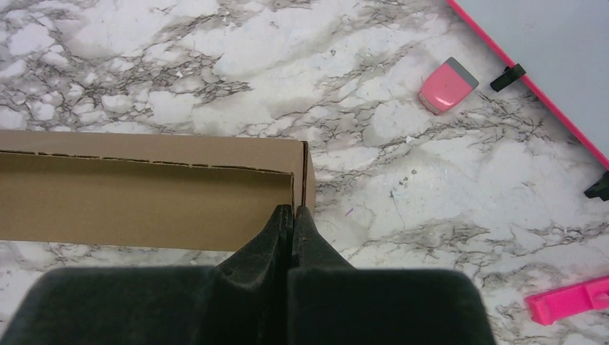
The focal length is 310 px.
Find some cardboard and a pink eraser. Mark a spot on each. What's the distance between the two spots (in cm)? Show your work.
Cardboard: at (117, 190), depth ≈ 17.3 cm
Pink eraser: at (451, 82), depth ≈ 33.1 cm
Offset across the image ≈ 28.1 cm
Depth offset = 33.1 - 17.3 = 15.8 cm
Straight-line distance = sqrt(offset across the image^2 + depth offset^2) = sqrt(28.1^2 + 15.8^2) = 32.2 cm
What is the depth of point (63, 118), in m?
0.375
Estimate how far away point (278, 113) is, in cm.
36.0
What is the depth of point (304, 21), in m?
0.370
